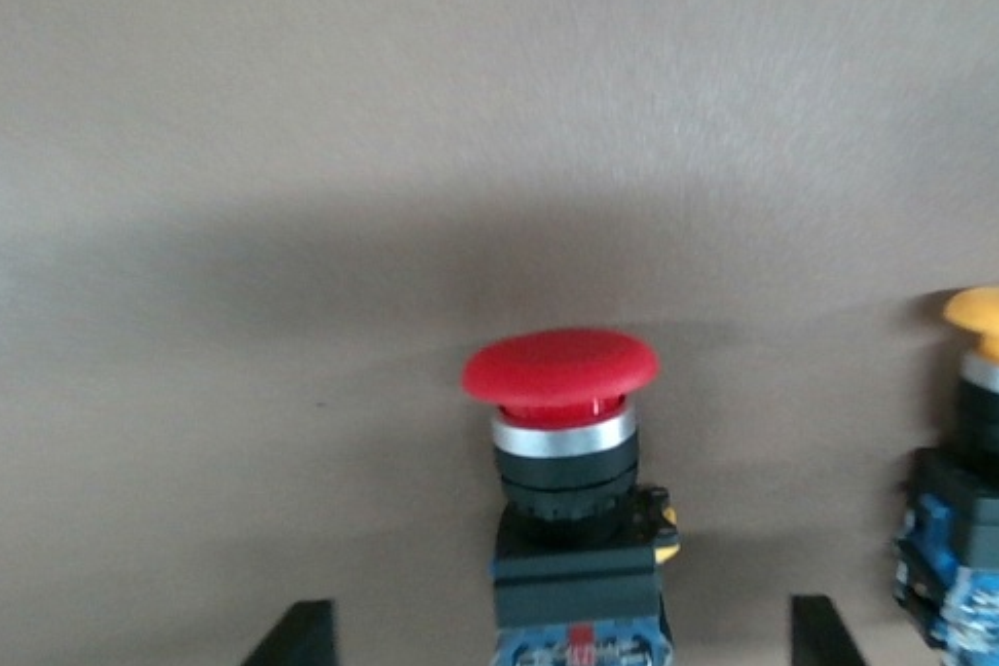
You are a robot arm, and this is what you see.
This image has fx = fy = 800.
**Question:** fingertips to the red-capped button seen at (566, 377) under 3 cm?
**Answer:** No.

